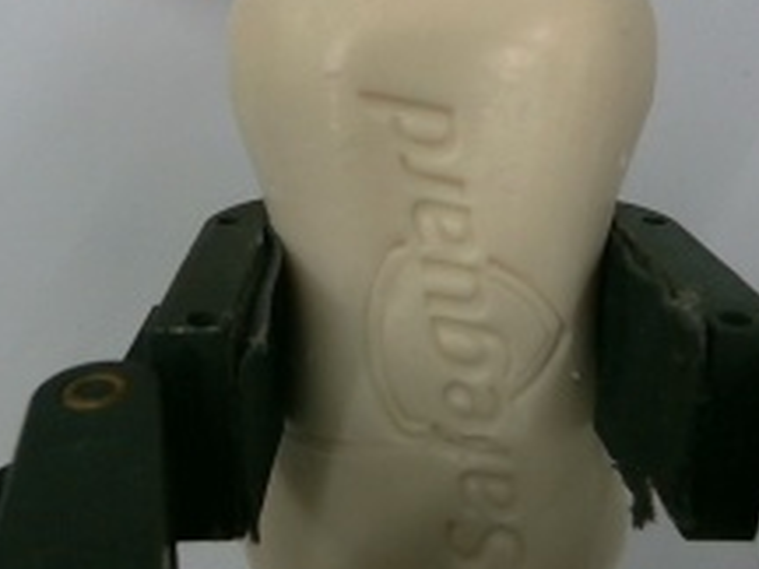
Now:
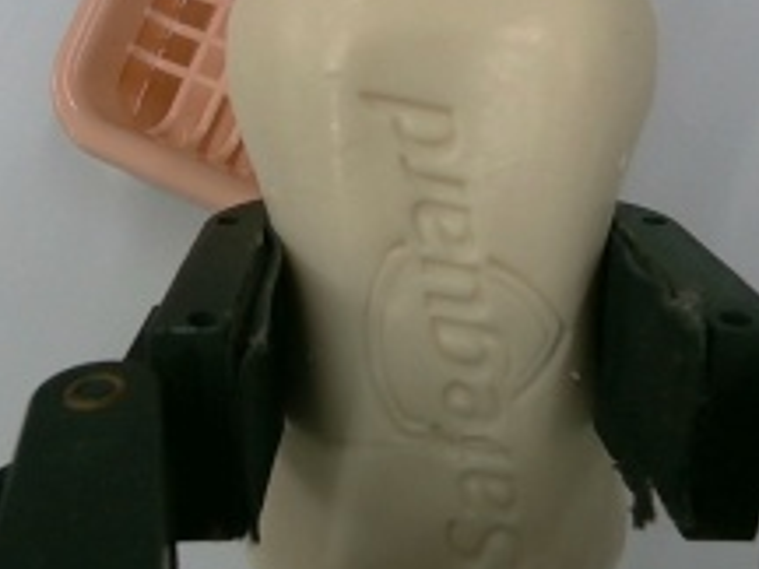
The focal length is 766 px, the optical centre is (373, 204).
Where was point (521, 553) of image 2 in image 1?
moved
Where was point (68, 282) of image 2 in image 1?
out of view
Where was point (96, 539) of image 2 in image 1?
on the gripper
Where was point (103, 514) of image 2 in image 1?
on the gripper
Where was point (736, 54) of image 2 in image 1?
out of view
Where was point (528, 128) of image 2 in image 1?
moved
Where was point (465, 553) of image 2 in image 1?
moved
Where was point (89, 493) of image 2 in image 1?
on the gripper
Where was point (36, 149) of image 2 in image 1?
out of view
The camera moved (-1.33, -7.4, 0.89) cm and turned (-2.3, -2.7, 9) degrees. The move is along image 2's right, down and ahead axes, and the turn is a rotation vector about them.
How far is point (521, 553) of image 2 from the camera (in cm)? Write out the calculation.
In image 1: it moved, so can't triangulate
Depth by eye ≈ 8.5 cm
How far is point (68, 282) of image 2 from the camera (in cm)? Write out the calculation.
In image 1: out of view, so can't triangulate
Depth by eye ≈ 20.1 cm
